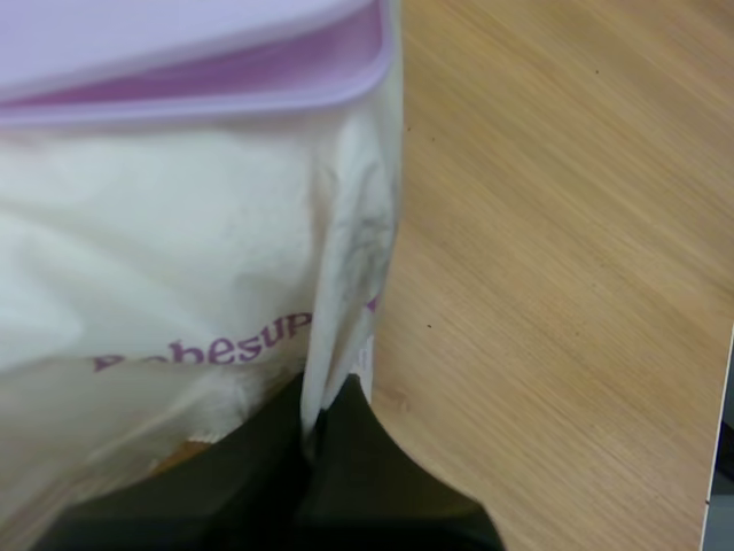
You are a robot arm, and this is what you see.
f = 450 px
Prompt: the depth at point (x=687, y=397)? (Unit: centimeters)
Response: 18.7 centimeters

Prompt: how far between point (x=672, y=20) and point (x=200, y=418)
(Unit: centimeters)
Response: 43.4 centimeters

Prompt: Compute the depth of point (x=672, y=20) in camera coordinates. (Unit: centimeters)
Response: 34.8 centimeters

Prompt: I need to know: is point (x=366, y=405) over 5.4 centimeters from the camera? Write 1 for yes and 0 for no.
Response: 1

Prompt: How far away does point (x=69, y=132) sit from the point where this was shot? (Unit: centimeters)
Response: 13.4 centimeters

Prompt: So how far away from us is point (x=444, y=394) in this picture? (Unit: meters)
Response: 0.152 meters

